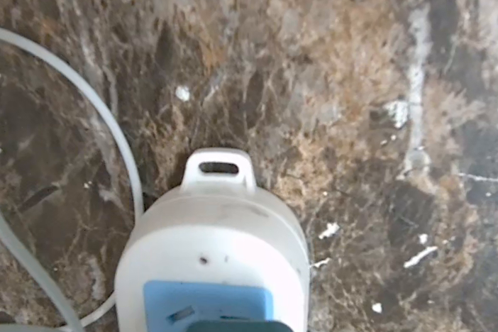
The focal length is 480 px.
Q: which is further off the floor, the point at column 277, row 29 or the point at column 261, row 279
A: the point at column 261, row 279
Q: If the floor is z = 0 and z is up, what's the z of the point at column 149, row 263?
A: 0.029 m
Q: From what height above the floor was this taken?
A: 0.128 m
